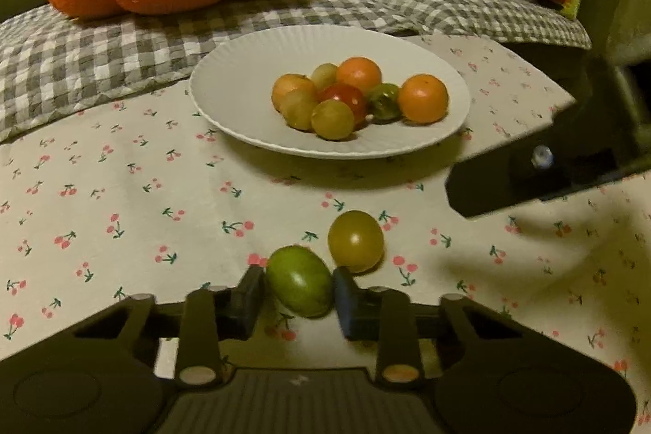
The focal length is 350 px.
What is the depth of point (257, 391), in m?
0.056
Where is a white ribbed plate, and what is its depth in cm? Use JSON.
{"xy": [239, 85], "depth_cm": 26.2}
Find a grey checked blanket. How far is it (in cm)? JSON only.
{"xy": [48, 62], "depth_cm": 26.5}
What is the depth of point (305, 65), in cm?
30.5
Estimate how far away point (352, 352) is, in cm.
14.0
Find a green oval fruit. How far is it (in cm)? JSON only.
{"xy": [300, 287], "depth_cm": 14.0}
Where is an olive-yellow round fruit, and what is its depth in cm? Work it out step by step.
Location: (355, 240)
Edge pixels: (350, 210), (362, 273)
Apparent span = √((362 − 350)² + (273 − 210)²) = 64 px
Real span ≈ 3.1 cm
Distance from the camera = focal length × real span / apparent span = 350 × 3.1 / 64 = 17.0 cm
